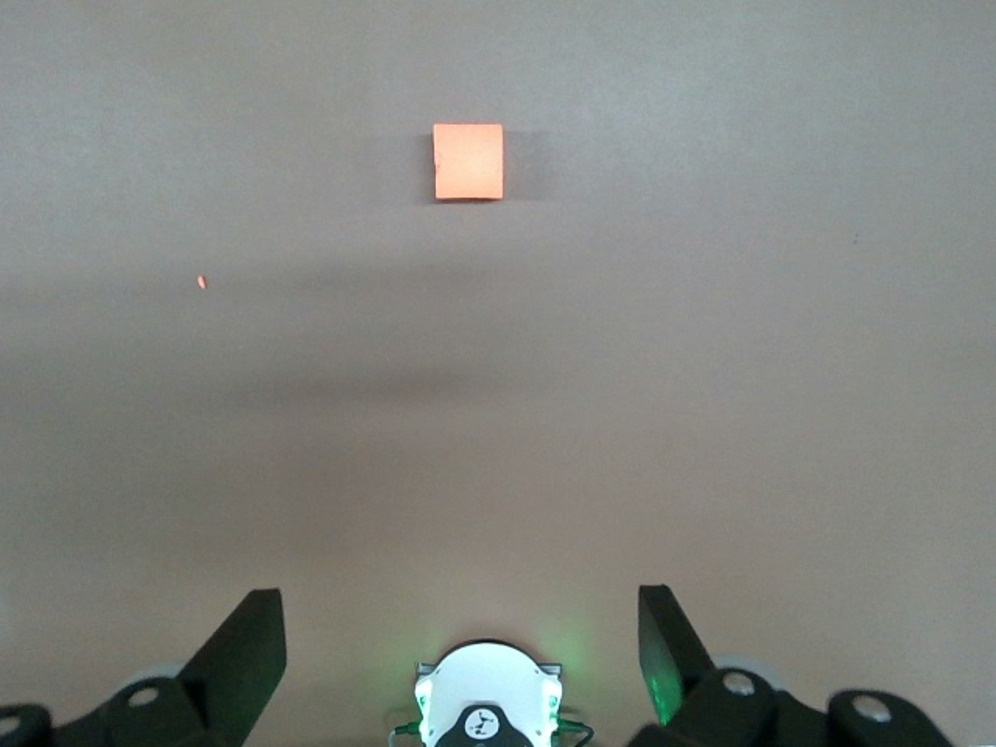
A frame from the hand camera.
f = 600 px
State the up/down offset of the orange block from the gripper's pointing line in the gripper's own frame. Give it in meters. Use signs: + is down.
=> -0.21
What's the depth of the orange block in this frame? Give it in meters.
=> 0.52
